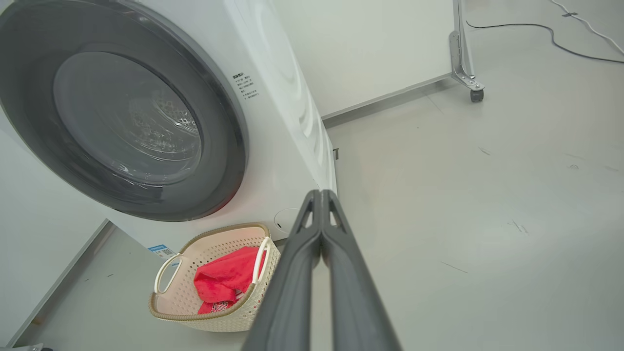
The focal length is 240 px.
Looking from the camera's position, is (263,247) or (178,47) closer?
(178,47)

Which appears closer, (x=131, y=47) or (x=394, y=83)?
(x=131, y=47)

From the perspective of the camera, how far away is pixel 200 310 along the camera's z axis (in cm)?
61.0

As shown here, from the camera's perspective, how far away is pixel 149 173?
54.0 centimetres

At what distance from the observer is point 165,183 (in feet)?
1.742

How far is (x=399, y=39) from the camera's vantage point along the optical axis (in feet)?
2.995

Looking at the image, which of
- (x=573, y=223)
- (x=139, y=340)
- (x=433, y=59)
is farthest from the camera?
(x=433, y=59)

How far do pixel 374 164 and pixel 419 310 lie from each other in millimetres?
482

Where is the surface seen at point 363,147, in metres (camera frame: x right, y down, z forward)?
(0.212, -0.098, 0.924)

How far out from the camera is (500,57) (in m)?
1.023

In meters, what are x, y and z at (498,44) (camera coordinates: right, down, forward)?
(0.924, -0.625, 1.122)

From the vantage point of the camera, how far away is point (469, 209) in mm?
549

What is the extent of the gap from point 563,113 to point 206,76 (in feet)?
3.047

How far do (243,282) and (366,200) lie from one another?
1.293 ft

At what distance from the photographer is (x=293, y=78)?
0.634 m

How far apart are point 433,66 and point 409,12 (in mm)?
235

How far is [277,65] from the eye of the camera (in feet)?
1.698

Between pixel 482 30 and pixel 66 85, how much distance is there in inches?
71.92

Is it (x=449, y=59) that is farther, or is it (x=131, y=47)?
(x=449, y=59)

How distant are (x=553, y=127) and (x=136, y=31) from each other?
96.3 cm

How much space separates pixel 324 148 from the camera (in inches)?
29.95

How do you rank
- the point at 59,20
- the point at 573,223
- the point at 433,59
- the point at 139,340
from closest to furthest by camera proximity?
the point at 59,20
the point at 573,223
the point at 139,340
the point at 433,59

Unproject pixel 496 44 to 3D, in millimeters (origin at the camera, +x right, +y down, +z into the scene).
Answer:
(925, -638, 1142)
